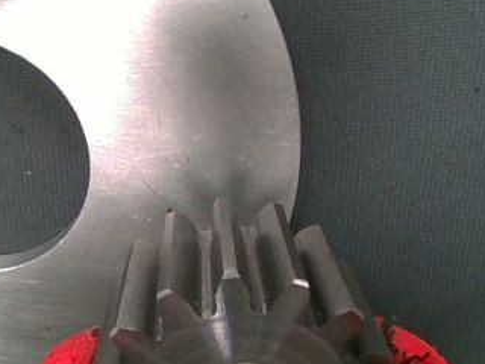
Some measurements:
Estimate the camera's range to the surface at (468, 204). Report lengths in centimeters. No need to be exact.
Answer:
About 13 centimeters from the camera.
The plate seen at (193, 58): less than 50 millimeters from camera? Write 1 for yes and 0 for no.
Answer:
0
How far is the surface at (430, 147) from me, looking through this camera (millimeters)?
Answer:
Somewhere near 127 millimeters.
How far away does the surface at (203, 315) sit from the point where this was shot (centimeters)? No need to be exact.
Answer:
Maybe 8 centimeters.
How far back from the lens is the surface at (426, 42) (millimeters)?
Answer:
The surface at (426, 42) sits about 119 millimeters away.
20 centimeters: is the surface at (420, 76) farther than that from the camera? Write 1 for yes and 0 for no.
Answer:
0
